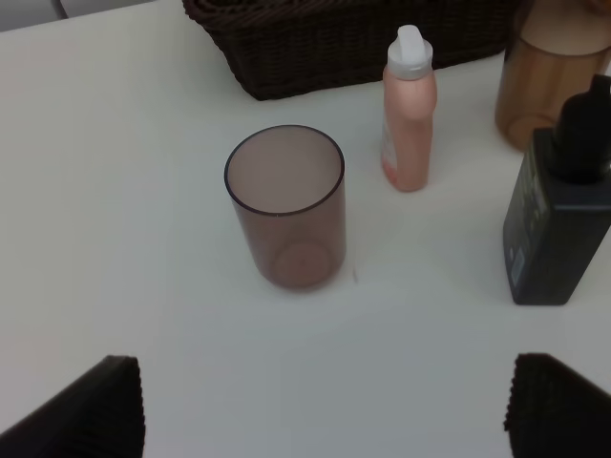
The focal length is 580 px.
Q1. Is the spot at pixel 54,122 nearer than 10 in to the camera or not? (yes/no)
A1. No

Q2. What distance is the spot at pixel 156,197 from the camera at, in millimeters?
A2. Looks like 465 mm.

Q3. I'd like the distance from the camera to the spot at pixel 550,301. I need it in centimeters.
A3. Close to 38.6 cm.

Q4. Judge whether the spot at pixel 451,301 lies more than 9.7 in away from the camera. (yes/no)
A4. Yes

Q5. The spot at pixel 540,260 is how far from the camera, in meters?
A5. The camera is 0.344 m from the spot at pixel 540,260.

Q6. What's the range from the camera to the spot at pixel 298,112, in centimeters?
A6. Roughly 51.4 cm.

